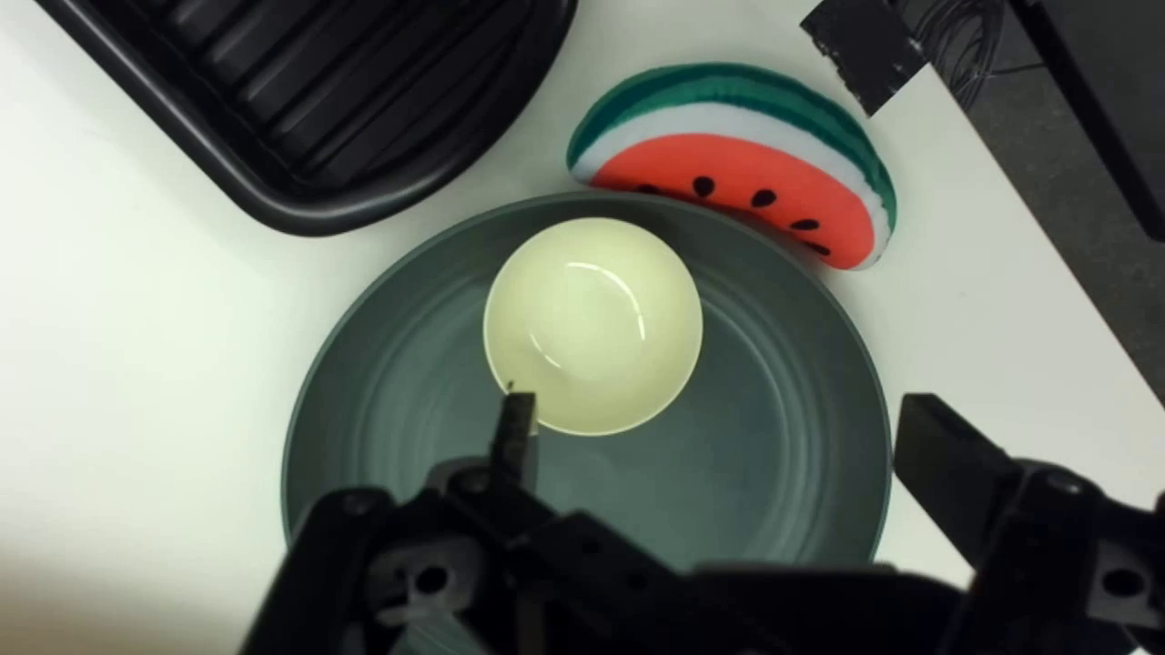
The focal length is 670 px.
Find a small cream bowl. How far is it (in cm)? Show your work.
Pixel: (592, 319)
Edge pixels: (482, 327), (703, 327)
Apparent span = 703 - 482 = 221 px
Actual span ≈ 8.5 cm
Depth = focal length * actual span / apparent span = 670 * 8.5 / 221 = 25.8 cm
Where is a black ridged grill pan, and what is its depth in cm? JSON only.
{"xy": [364, 101], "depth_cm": 26.2}
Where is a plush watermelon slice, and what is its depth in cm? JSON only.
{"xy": [755, 173], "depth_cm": 23.9}
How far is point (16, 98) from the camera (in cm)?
25.1
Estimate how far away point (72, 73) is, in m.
0.251
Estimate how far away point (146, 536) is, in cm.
29.7
